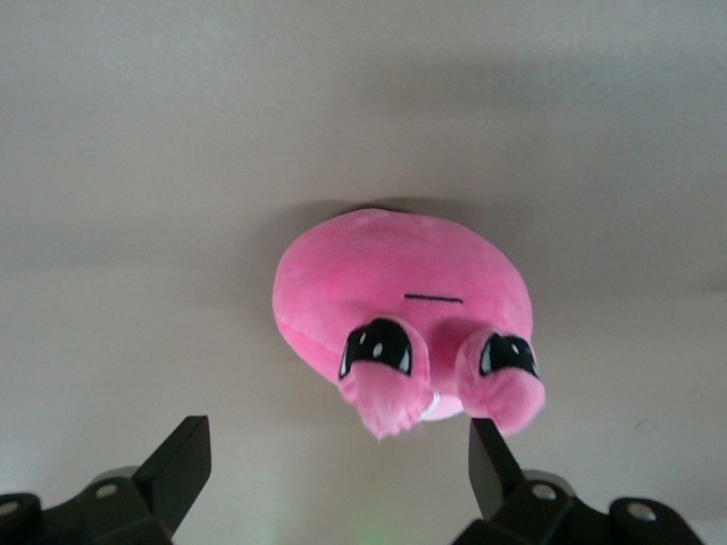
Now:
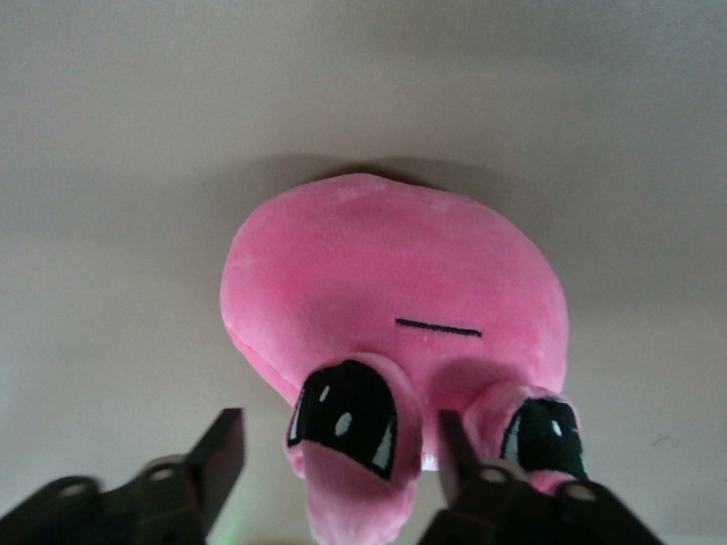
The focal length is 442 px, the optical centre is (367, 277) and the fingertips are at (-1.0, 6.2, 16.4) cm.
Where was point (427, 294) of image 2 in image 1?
[423, 277]
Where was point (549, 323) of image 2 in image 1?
[511, 296]
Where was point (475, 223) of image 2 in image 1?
[452, 233]
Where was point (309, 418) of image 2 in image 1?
[354, 353]
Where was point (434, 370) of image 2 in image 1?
[433, 326]
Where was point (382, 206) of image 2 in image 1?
[387, 225]
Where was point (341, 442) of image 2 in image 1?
[378, 358]
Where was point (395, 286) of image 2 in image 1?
[402, 273]
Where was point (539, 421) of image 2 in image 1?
[502, 344]
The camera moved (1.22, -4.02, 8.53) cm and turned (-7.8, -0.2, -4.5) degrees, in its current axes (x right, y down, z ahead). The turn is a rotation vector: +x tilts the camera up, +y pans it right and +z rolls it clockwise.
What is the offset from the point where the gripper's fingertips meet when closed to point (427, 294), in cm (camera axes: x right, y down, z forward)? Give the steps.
Match in image 1: (423, 277)
Lens distortion: small
Without the rotation = (423, 277) rotated by (7.8, 0.2, 4.5) degrees = (427, 221)
Parallax in y = 221 - 294 = -73 px
Pixels from centre = 221 - 277 = -56 px
Depth = (focal length * move down - pixels from centre * move ahead) / parallax = (442 * (-4.02) - (-56) * 8.53) / (-73) = (-1776.84 - (-477.68)) / (-73) = -1299.16 / (-73) = 17.8 cm
Right of the camera = (x - centre x) * depth / focal length = (427 - 367) * 17.8 / 442 = 2.4 cm
Down from the camera = (y - centre y) * depth / focal length = (294 - 277) * 17.8 / 442 = 0.7 cm
Offset = (right, down, depth) - fingertips = (2.4, 0.7, 17.8) - (-1.0, 6.2, 16.4) = (3.4, -5.5, 1.4) cm
If I closed now, would that point be between the fingertips? no
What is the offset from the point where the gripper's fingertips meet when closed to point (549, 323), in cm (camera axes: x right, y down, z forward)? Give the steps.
Match in image 1: (511, 296)
Lens distortion: small
Without the rotation = (511, 296) rotated by (7.8, 0.2, 4.5) degrees = (513, 247)
Parallax in y = 247 - 323 = -76 px
Pixels from centre = 247 - 277 = -30 px
Depth = (focal length * move down - pixels from centre * move ahead) / parallax = (442 * (-4.02) - (-30) * 8.53) / (-76) = (-1776.84 - (-255.9)) / (-76) = -1520.94 / (-76) = 20.0 cm
Right of the camera = (x - centre x) * depth / focal length = (549 - 367) * 20.0 / 442 = 8.2 cm
Down from the camera = (y - centre y) * depth / focal length = (323 - 277) * 20.0 / 442 = 2.1 cm
Offset = (right, down, depth) - fingertips = (8.2, 2.1, 20.0) - (-1.0, 6.2, 16.4) = (9.2, -4.1, 3.6) cm
If I closed now, would that point be between the fingertips? no
